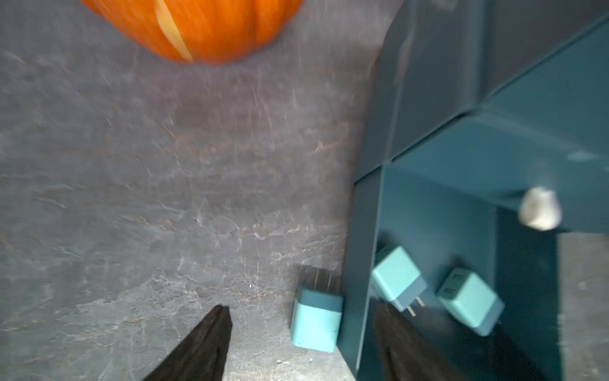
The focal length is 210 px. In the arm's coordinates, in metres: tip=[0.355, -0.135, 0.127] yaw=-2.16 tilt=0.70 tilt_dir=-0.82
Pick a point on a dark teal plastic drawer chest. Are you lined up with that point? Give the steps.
Dark teal plastic drawer chest: pixel (461, 139)
Spot straight below the gripper: (279, 272)
Error right in the picture ≈ 0.087 m
Error up in the picture ≈ 0.081 m
Picture right, in the arm's axes = (cos(yaw), sin(yaw)) = (cos(-2.16), sin(-2.16)) = (-0.556, -0.831)
Picture up, in the arm's axes = (-sin(yaw), cos(yaw)) = (0.831, -0.556)
Move = error right × picture right + error up × picture up = 0.087 × (-0.556, -0.831) + 0.081 × (0.831, -0.556) = (0.019, -0.117) m
Goal = tip + move = (0.355, -0.135) + (0.019, -0.117) = (0.374, -0.252) m
Length of the move = √(0.019² + (-0.117)²) = 0.119 m
Lined up (within 0.02 m)? 0.119 ≥ 0.02, so no
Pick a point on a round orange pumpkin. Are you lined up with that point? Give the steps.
Round orange pumpkin: pixel (194, 29)
Spot straight below the gripper: (279, 272)
Error right in the picture ≈ -0.076 m
Error up in the picture ≈ 0.178 m
Picture right, in the arm's axes = (cos(yaw), sin(yaw)) = (cos(-2.16), sin(-2.16)) = (-0.556, -0.831)
Picture up, in the arm's axes = (-sin(yaw), cos(yaw)) = (0.831, -0.556)
Move = error right × picture right + error up × picture up = -0.076 × (-0.556, -0.831) + 0.178 × (0.831, -0.556) = (0.190, -0.036) m
Goal = tip + move = (0.355, -0.135) + (0.190, -0.036) = (0.545, -0.171) m
Length of the move = √(0.190² + (-0.036)²) = 0.193 m
Lined up (within 0.02 m)? 0.193 ≥ 0.02, so no
